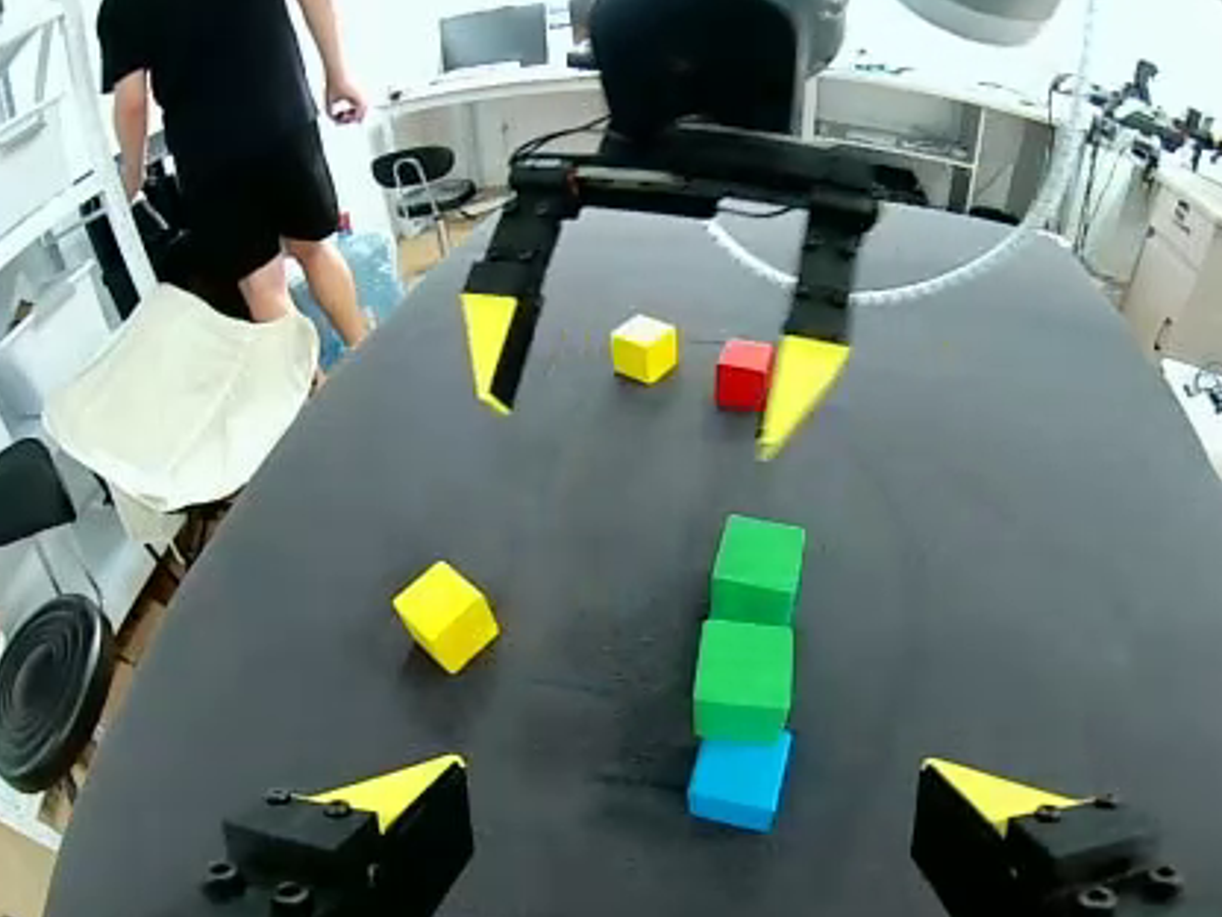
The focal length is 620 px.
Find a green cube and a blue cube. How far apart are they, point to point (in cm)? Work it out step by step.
Green cube: at (741, 677), depth ~ 19.4 cm
Blue cube: at (735, 780), depth ~ 19.8 cm
Offset in the image plane ~ 3.7 cm
Depth offset = 19.8 - 19.4 = 0.4 cm
Straight-line distance = sqrt(offset in the image plane**2 + depth offset**2) = sqrt(3.7**2 + 0.4**2) = 3.7 cm
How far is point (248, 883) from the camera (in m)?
0.05
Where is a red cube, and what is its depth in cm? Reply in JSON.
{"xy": [741, 380], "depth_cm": 35.6}
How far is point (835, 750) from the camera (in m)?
0.23
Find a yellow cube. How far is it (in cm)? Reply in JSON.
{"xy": [442, 609], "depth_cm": 24.7}
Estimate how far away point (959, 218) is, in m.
0.62
